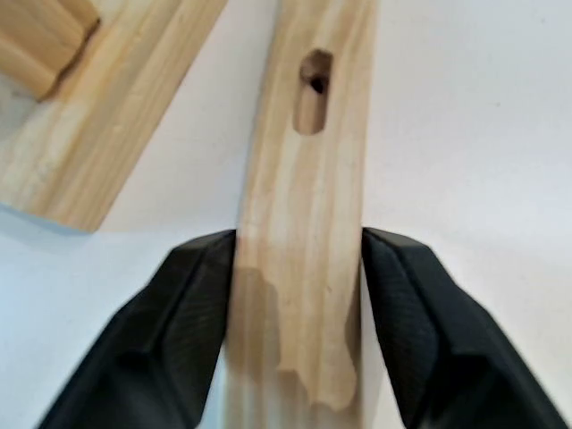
### Next: the spot at (329, 299) or the spot at (97, 29), which is closer to the camera?
the spot at (329, 299)

### Next: the spot at (202, 402) or the spot at (63, 169), which is closer to the camera?
the spot at (202, 402)

### From this vantage point, how far off is the spot at (88, 134)? No need to be exact. Write numbers in words.
ten centimetres

### What distance is there between the spot at (97, 29) and the spot at (329, 299)? No need to be exact. Write numbers in words.
thirteen centimetres

